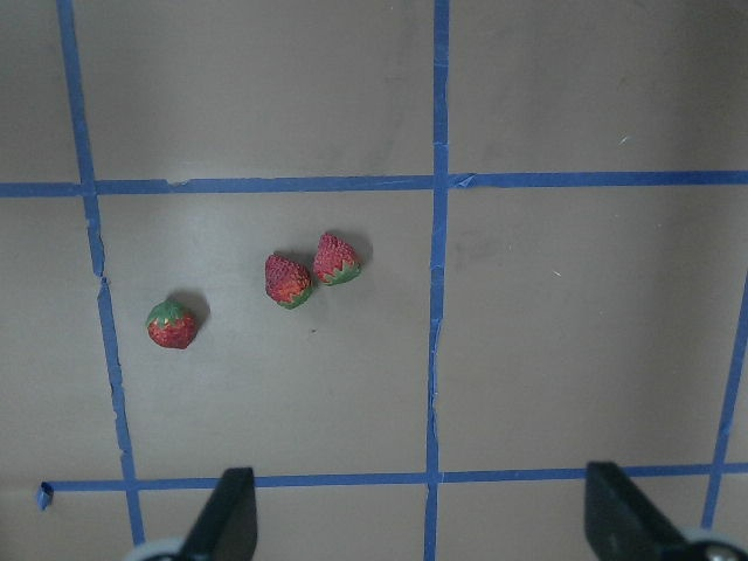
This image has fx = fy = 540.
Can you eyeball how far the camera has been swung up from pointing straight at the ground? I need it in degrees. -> 15
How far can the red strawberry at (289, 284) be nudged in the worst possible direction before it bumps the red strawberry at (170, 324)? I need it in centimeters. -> 6
